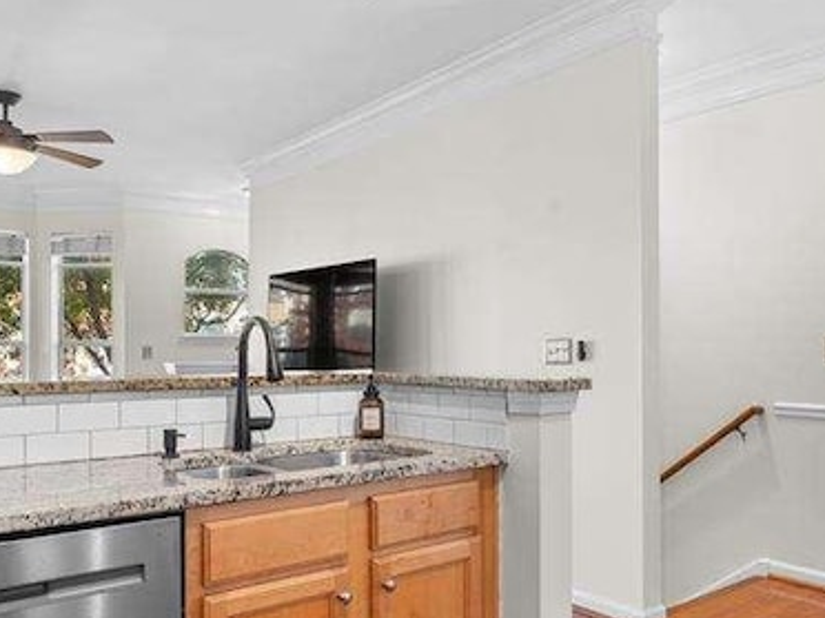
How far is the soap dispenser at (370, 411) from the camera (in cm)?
247.7
